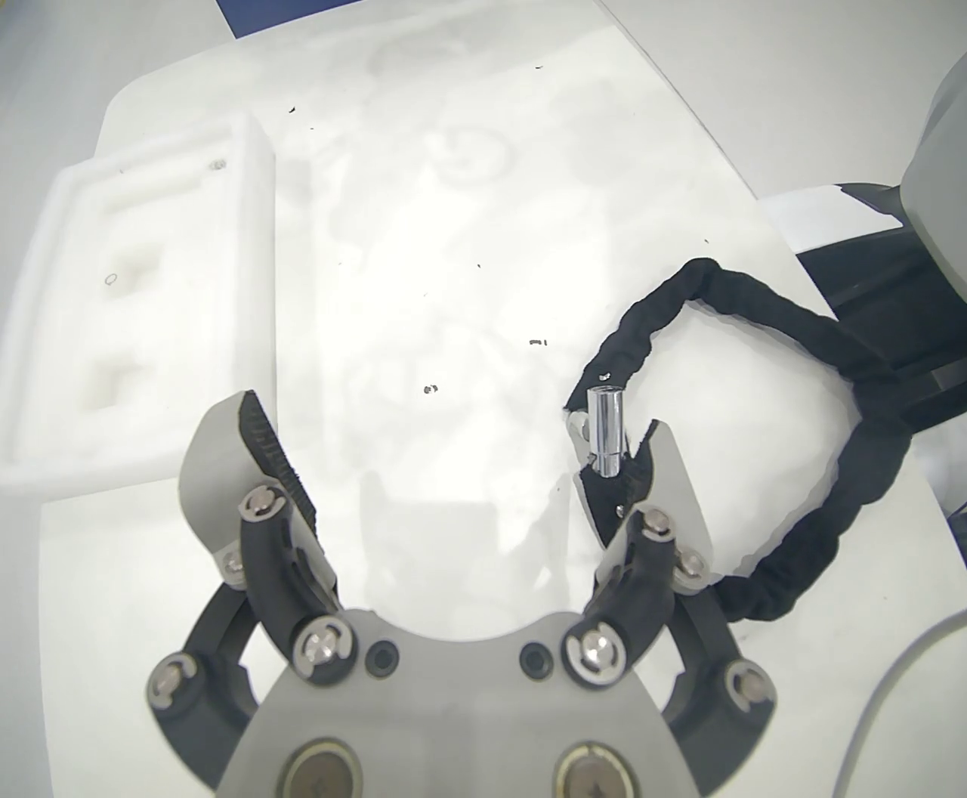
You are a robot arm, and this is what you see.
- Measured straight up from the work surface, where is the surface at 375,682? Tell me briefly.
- Its height is 6.4 inches.
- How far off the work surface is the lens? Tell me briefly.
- The camera is at 9.0 inches.
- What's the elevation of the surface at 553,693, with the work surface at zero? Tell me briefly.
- It's 6.3 inches up.
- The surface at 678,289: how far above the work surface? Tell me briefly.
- It's 0.9 inches up.
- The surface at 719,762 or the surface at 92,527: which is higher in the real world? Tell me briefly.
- It's the surface at 719,762.
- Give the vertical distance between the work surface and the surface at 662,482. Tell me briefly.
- Its height is 5.0 inches.
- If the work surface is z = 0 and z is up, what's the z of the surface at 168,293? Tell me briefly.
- Its height is 1.2 inches.
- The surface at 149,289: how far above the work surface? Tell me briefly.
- It's 1.2 inches up.
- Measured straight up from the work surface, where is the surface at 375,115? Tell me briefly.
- Its height is 0.0 inches.
